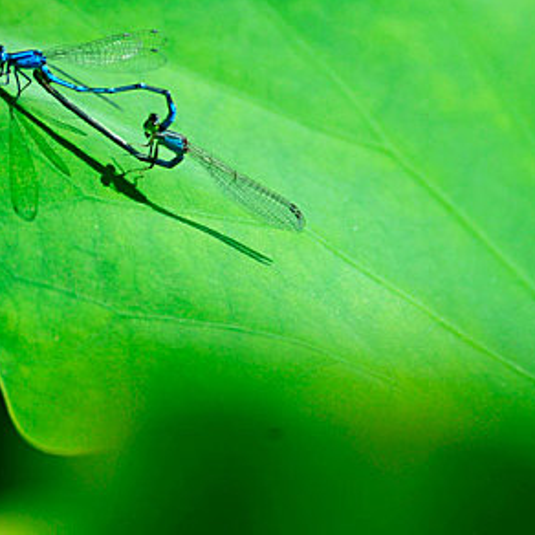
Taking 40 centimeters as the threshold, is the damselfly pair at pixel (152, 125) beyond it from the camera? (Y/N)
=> N
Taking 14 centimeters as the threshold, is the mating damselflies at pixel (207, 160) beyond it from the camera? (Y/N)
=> Y
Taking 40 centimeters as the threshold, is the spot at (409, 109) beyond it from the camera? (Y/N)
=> N
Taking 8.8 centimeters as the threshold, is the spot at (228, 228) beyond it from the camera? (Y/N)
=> Y
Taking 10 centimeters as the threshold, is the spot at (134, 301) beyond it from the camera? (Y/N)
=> Y
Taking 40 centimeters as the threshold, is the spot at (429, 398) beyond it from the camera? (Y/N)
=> N
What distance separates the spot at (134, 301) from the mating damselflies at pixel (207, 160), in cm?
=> 3.2
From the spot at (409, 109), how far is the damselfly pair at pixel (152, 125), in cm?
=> 4.1
